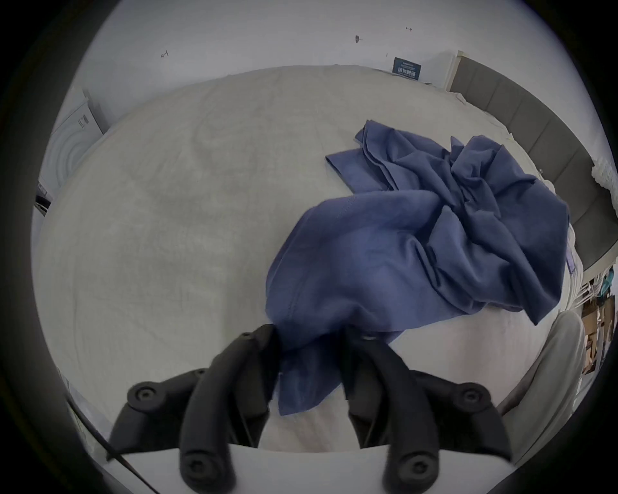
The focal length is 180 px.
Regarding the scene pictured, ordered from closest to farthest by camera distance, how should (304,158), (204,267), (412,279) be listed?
(204,267) < (412,279) < (304,158)

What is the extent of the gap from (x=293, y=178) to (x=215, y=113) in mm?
256

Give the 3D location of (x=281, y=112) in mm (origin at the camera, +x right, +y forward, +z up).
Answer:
(-44, 238, 216)

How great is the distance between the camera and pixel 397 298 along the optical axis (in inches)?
5.44

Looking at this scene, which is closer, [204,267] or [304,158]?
[204,267]

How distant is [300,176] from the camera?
17.1 cm

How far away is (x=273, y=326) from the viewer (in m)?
0.119

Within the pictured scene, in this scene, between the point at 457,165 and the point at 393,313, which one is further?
the point at 457,165

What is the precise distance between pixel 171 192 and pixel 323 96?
0.325 meters

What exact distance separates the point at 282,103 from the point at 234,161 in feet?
0.597

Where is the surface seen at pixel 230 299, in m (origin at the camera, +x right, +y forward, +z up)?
(-0.056, 0.119, -0.037)

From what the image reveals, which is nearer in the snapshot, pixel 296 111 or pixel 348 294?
pixel 348 294

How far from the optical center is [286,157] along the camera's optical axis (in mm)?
185

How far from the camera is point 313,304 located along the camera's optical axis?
0.128m

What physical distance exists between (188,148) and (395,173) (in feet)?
0.921

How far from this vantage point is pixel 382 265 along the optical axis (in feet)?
0.483

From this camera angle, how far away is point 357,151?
0.219 metres

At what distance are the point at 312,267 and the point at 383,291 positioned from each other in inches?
2.38

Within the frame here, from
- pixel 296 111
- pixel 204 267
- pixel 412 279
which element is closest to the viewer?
pixel 204 267

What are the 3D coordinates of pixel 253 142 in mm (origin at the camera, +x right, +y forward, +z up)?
(-71, 198, 132)

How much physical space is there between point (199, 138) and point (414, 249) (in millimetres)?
317

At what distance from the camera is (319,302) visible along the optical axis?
12.8 centimetres

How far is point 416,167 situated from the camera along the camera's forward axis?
187 mm
